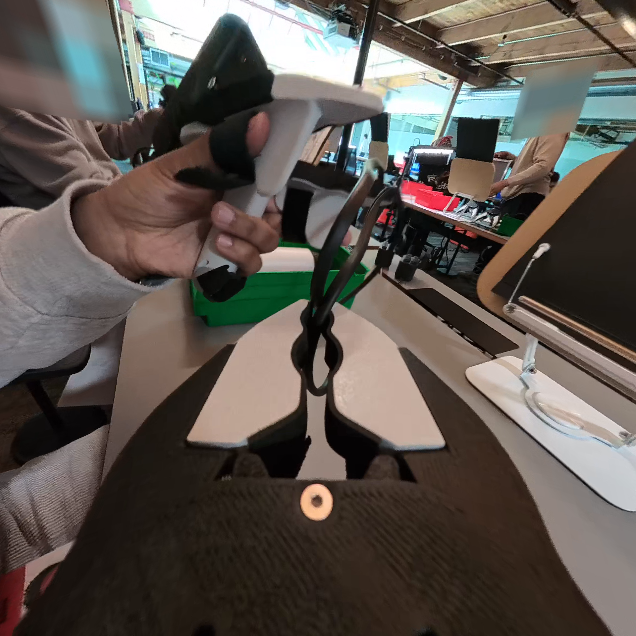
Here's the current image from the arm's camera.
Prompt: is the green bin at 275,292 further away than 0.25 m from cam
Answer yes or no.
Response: Yes.

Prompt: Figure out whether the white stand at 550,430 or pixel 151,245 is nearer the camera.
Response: pixel 151,245

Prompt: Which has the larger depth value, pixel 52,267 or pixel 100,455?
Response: pixel 100,455

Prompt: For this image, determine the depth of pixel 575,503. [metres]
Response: 0.292

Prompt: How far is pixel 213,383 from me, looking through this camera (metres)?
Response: 0.080

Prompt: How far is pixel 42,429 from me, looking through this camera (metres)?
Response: 0.861

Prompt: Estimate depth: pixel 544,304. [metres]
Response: 0.332

